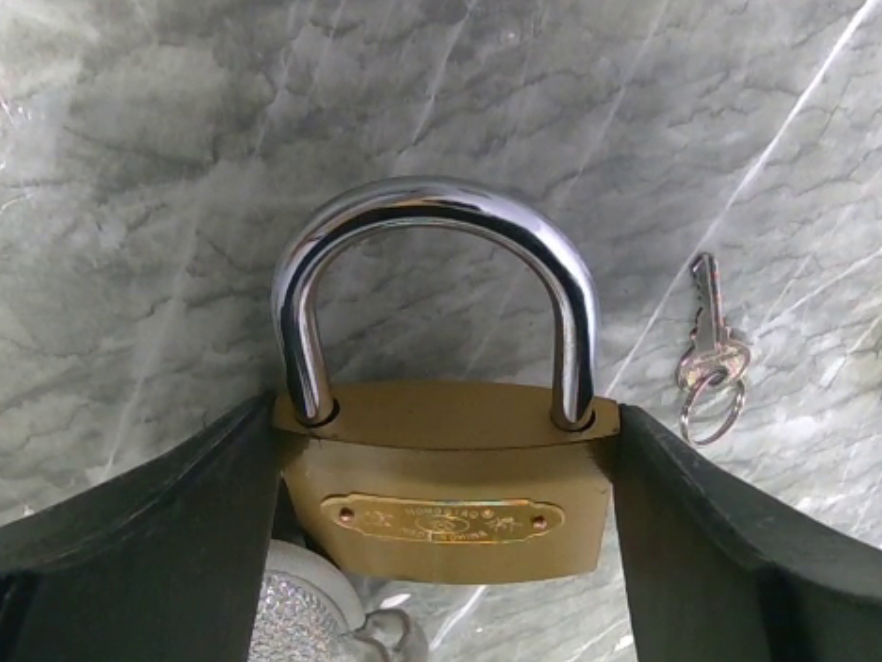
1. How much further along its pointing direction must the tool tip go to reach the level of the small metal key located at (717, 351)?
approximately 35 mm
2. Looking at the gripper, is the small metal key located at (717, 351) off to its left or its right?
right
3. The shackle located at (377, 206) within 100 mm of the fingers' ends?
yep
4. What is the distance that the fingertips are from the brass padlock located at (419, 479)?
approximately 18 mm
